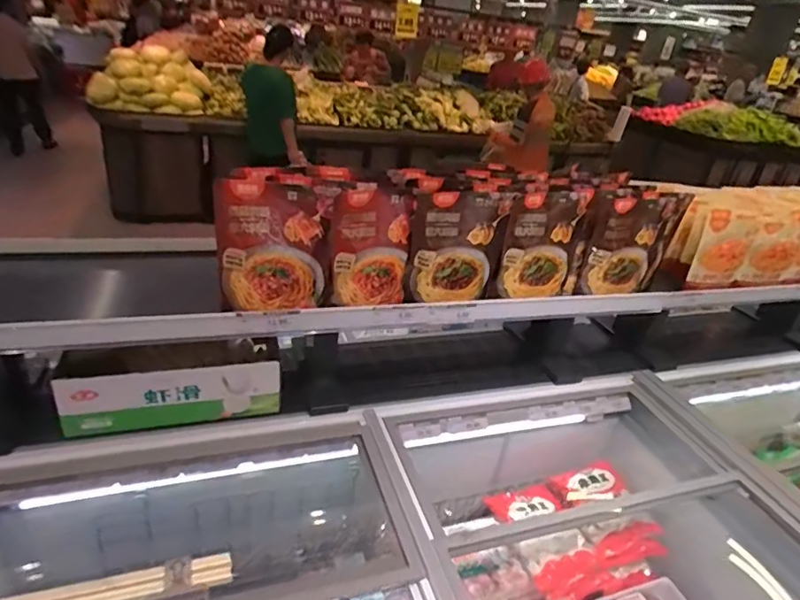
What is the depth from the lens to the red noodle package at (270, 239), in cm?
83.3
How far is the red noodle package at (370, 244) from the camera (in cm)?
86.3
